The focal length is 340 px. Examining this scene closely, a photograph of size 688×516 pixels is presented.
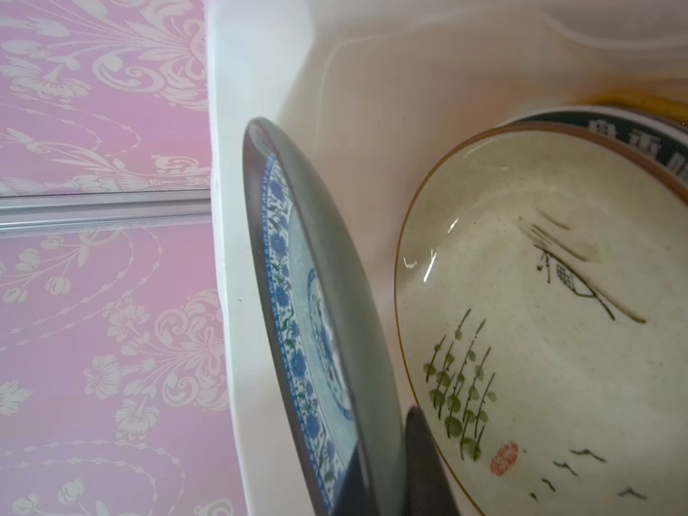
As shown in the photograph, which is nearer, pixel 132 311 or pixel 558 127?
pixel 558 127

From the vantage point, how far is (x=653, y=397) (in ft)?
0.37

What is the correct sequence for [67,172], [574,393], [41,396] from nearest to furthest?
[574,393] < [67,172] < [41,396]

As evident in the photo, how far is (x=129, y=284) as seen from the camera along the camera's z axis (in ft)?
1.74

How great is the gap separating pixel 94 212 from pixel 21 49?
0.972 ft

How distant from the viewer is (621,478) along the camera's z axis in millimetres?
125

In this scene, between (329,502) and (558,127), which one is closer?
(558,127)

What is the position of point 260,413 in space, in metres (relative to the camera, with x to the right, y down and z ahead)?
(-0.049, 0.090, 0.229)

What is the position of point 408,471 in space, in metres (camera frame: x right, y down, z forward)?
(0.014, 0.041, 0.073)

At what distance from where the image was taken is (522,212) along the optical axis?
153 mm

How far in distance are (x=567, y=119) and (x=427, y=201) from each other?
8.1 cm

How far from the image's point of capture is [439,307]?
0.21 meters

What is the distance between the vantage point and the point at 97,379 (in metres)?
0.51

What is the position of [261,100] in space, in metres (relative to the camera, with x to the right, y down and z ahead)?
(-0.036, -0.068, 0.159)

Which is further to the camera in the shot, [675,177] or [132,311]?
[132,311]

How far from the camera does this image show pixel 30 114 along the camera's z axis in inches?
12.44

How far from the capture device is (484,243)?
0.576ft

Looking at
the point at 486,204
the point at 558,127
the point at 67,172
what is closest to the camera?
the point at 558,127

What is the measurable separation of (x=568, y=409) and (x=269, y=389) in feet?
0.56

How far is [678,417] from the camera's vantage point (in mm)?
105

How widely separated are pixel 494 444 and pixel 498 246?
10.0cm

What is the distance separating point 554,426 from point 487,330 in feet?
0.17
